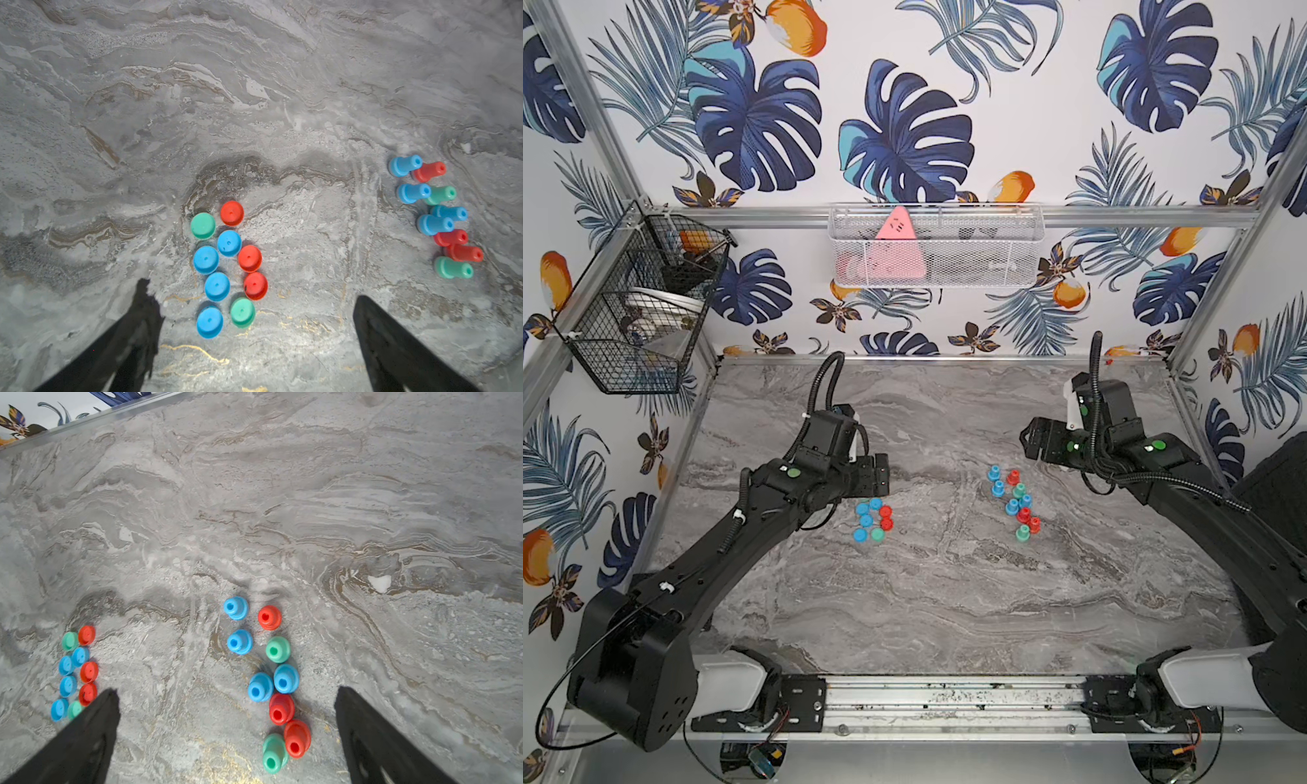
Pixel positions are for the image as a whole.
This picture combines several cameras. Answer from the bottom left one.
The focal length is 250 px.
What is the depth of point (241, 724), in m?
0.277
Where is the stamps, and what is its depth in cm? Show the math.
Pixel: (260, 686)
Edge pixels: (261, 673), (261, 701)
Size in pixels = 701 − 673 = 28 px
Actual size ≈ 2.8 cm
Distance = focal length × actual size / size in pixels = 250 × 2.8 / 28 = 25.0 cm
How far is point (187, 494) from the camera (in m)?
0.377
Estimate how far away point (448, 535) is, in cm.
25.5
